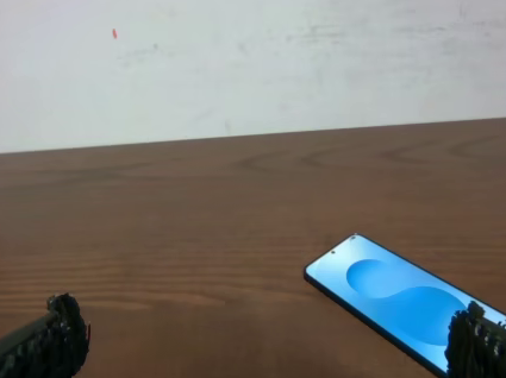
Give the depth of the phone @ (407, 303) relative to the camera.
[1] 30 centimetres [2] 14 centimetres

1

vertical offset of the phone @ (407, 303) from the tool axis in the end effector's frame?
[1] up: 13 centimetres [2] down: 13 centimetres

2

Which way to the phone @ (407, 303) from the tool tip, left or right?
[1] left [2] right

2

